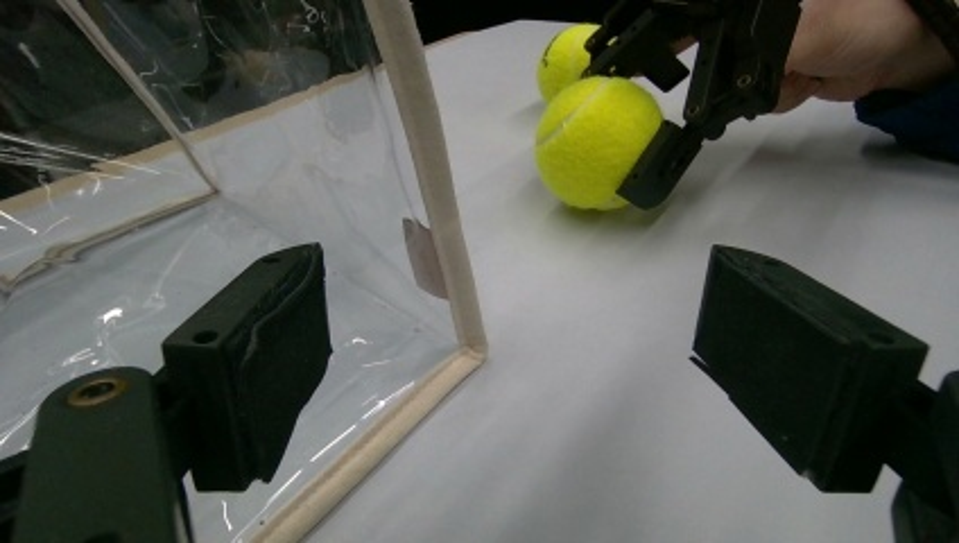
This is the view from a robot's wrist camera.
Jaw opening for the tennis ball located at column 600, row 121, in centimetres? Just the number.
5.3

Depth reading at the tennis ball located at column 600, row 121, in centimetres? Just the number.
23.3

